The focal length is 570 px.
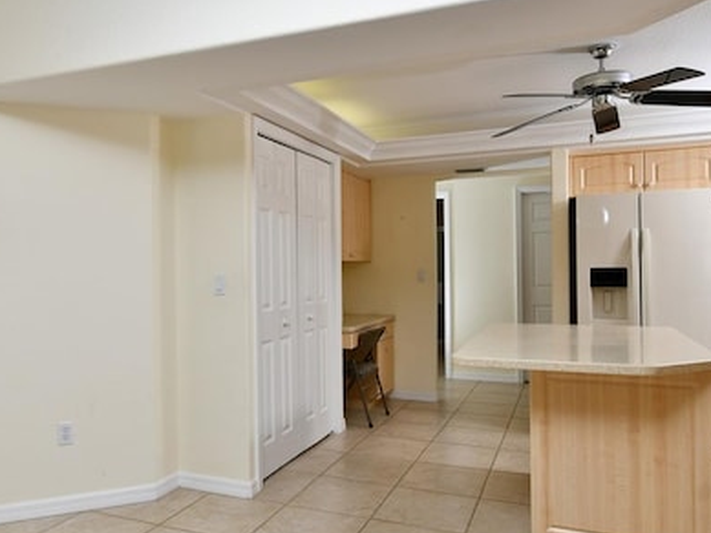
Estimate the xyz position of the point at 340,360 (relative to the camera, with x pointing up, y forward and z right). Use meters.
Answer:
(-0.71, 4.33, -0.12)

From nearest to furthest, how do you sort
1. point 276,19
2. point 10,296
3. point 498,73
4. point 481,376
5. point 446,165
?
point 276,19, point 10,296, point 498,73, point 446,165, point 481,376

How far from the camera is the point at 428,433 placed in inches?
171

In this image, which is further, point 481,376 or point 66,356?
point 481,376

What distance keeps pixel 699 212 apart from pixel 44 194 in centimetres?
399

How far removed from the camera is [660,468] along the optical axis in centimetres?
230

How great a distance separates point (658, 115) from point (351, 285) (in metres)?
2.90

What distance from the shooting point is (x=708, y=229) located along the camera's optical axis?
391cm

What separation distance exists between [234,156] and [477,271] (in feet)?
12.3

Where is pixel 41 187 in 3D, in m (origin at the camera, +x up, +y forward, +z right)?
(0.41, 2.80, -1.61)

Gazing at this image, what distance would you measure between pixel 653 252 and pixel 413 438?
208cm

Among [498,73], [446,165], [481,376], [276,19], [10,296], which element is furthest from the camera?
[481,376]

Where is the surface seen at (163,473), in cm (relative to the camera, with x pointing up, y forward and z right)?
(-116, 313, -108)

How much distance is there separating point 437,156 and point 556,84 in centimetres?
109

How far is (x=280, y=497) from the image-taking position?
3123mm

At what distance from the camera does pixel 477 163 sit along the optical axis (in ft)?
15.7

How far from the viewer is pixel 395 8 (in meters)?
1.89

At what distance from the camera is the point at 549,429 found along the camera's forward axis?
2410mm

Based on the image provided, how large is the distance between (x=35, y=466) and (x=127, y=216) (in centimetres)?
137

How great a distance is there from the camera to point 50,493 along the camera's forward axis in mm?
2839

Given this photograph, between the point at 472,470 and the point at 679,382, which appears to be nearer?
the point at 679,382

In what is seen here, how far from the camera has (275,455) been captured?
136 inches

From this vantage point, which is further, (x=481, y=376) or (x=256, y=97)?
(x=481, y=376)
